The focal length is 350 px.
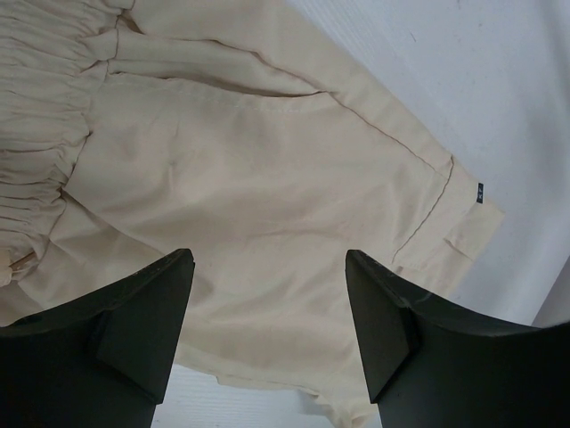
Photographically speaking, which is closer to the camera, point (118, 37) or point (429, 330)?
point (429, 330)

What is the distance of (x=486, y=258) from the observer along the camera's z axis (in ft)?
1.63

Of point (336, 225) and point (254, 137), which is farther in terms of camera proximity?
point (336, 225)

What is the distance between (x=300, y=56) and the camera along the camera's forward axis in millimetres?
177

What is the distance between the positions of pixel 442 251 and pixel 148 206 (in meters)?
0.32

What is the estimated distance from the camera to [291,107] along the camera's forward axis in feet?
0.65

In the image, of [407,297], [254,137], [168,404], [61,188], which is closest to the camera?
[407,297]

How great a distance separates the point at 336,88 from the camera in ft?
0.66

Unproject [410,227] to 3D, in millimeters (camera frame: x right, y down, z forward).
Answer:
(112, 8, 317)

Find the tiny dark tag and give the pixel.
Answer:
(479, 190)

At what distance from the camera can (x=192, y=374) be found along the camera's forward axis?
0.27 meters

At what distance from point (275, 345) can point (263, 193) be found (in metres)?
0.13

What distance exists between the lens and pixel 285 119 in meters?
0.20

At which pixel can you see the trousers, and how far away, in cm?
(267, 178), 21.9 cm

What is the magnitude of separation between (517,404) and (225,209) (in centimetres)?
17.8

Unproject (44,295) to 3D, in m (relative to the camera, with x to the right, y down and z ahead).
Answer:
(-0.117, 0.037, 0.166)

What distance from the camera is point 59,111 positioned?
0.14 meters

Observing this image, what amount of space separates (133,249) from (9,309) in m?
0.06

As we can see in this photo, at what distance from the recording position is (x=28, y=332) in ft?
0.20
